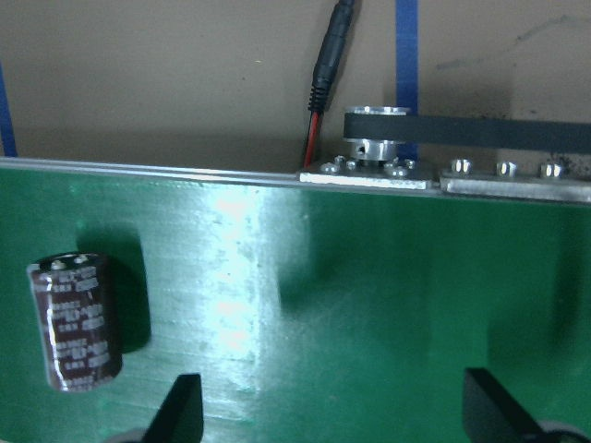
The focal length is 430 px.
Operator: Longest visible extent of the capacitor? No need to be exact.
Robot: I'd put the capacitor at 6 cm.
